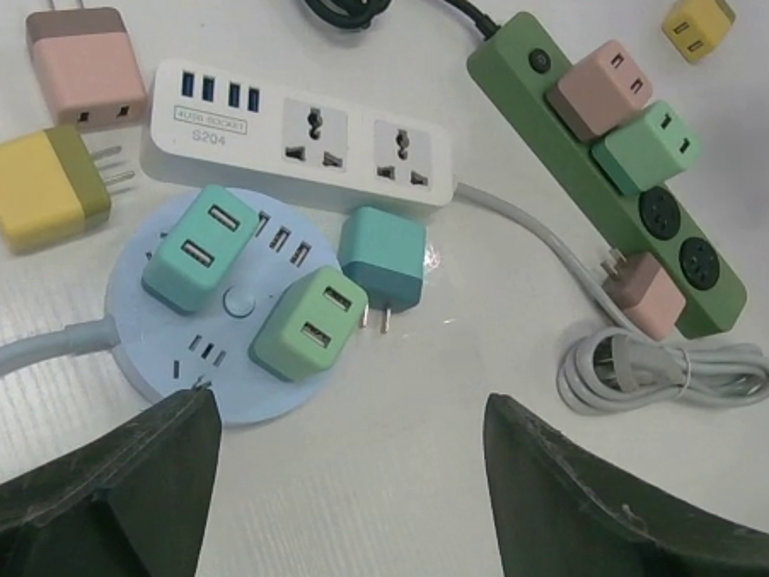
Looking from the camera, where would a wedge on the yellow plug at (41, 185) stop it from drifting sideways into the teal plug at (203, 244), left or right?

right

To make the yellow plug at (41, 185)'s bounding box enclose the round blue socket hub as well, do you extend it on the left or right side?

right

Which is nearer the right edge of the frame, the green power strip at (519, 65) or the round blue socket hub?

the green power strip

Does reaching the green power strip at (519, 65) with the camera take a longer move than reaching the yellow plug at (41, 185)?

yes

If only the left half of the picture were kept, would the green power strip at (519, 65) be cropped out?

yes

If the camera pans left, does the white power strip at (222, 127) leave the frame earlier or later than whatever is at the centre right now?

later

